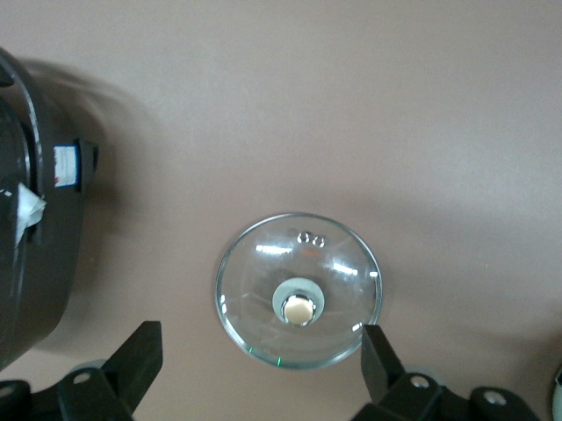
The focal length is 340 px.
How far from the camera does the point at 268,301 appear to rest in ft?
1.64

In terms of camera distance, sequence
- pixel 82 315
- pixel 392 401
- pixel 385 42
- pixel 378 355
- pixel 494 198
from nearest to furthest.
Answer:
pixel 392 401
pixel 378 355
pixel 385 42
pixel 494 198
pixel 82 315

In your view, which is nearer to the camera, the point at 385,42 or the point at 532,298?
the point at 385,42

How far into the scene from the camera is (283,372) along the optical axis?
52.2 centimetres

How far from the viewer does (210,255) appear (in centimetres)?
49.1

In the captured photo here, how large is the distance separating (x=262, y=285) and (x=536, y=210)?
401 mm

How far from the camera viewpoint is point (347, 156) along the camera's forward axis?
46.3 centimetres

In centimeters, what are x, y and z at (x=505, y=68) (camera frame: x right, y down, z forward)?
(28.9, -19.0, 44.0)

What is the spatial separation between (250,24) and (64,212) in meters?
0.33

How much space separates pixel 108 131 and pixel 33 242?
18.7 cm

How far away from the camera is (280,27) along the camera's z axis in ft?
1.43

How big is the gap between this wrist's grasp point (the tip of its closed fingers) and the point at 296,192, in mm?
323

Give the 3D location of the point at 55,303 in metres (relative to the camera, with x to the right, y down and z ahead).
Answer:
(-0.288, 0.113, 0.426)

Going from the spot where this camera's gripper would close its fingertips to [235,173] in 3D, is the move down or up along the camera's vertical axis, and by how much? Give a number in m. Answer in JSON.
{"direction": "up", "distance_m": 0.119}

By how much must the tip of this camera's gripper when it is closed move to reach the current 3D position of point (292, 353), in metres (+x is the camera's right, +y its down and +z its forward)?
(0.024, 0.147, 0.348)

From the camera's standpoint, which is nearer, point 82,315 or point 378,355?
point 378,355

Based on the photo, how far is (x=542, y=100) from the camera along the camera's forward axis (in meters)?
0.45

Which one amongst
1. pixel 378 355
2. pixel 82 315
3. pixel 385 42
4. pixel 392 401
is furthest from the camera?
pixel 82 315

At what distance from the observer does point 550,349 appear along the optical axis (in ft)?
1.66

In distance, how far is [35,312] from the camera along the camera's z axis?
38.5 centimetres

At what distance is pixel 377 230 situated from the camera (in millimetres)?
480

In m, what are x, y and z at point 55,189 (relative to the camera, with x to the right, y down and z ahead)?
(-0.242, -0.026, 0.358)

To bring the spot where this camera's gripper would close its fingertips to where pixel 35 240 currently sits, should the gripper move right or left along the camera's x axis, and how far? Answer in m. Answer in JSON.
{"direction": "left", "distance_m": 0.241}

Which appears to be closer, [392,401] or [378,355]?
[392,401]

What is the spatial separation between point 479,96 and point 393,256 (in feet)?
0.79

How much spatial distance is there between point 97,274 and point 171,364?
0.586 feet

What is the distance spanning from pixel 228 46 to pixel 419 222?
1.151 ft
